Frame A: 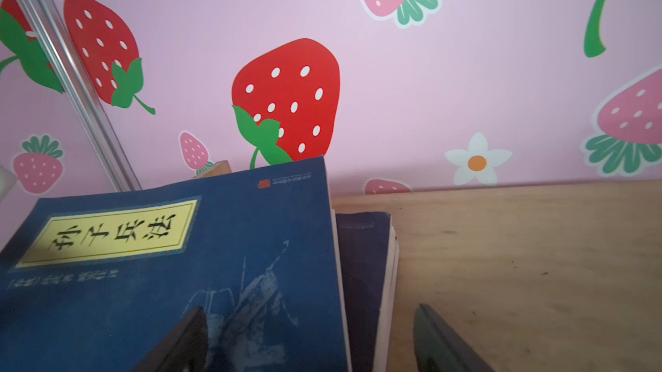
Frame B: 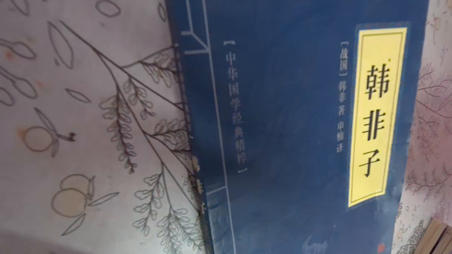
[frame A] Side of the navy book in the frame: left.
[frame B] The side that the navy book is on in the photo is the right.
